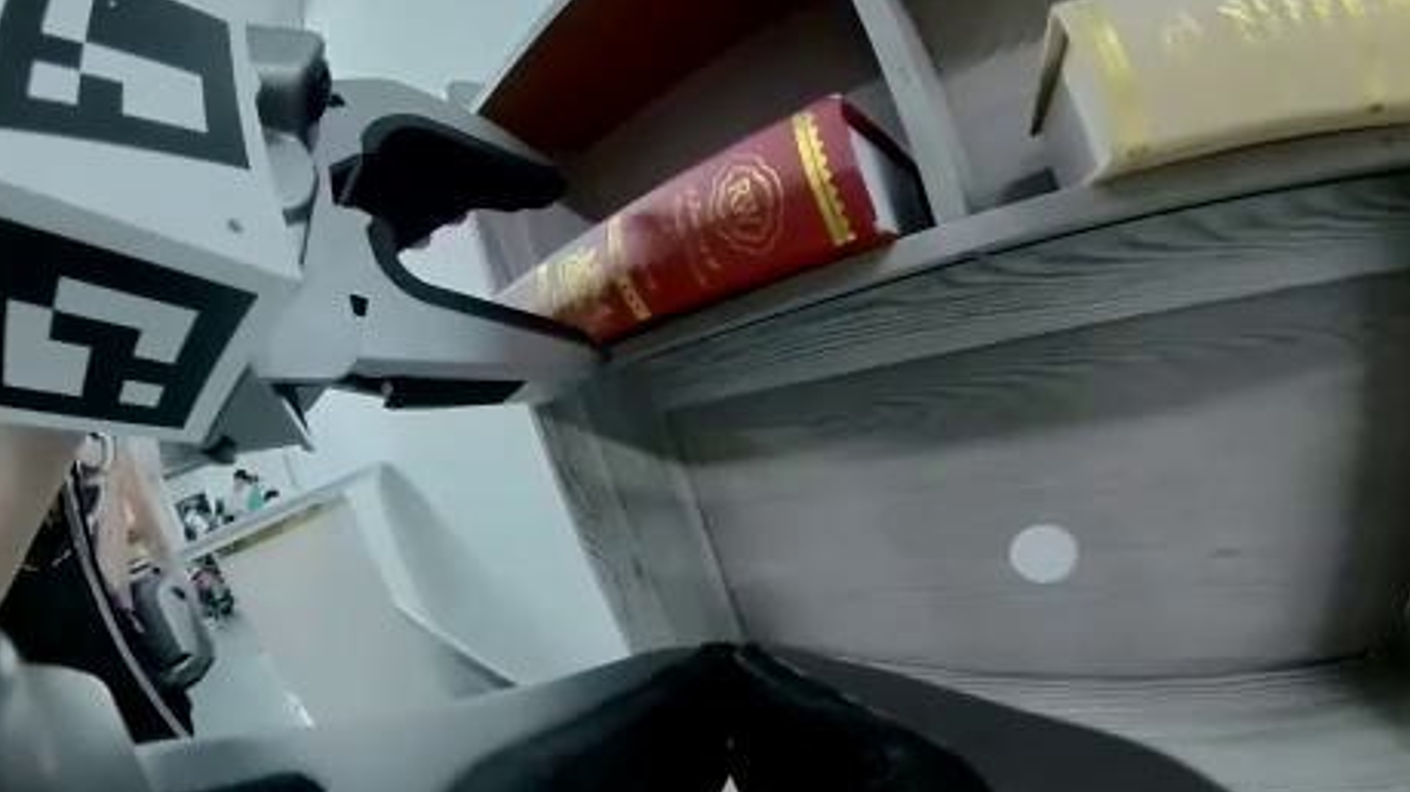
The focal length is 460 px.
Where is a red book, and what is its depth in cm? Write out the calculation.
Location: (705, 240)
Edge pixels: (682, 171), (737, 292)
Span in the image = √((737 − 682)² + (292 − 171)²) = 133 px
Physical span ≈ 5.2 cm
Depth = focal length × physical span / span in the image = 460 × 5.2 / 133 = 18.0 cm
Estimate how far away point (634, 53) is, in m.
0.27
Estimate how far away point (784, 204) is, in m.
0.15
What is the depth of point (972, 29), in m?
0.22
